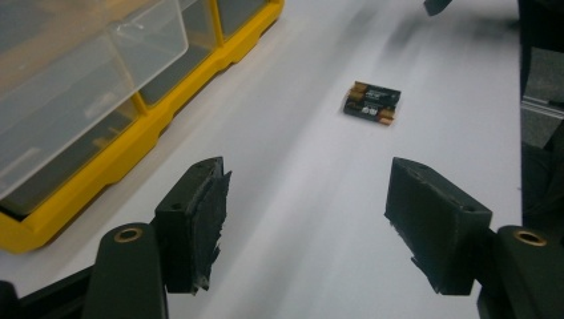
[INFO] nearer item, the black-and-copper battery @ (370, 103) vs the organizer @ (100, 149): organizer
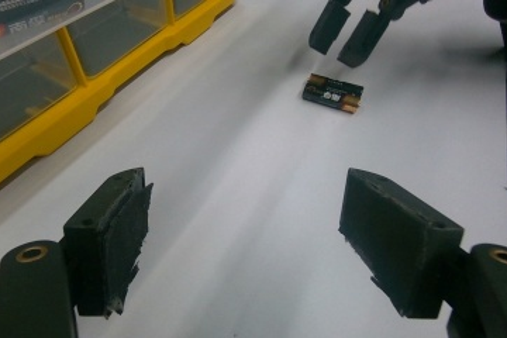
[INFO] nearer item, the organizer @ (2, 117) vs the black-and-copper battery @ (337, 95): organizer
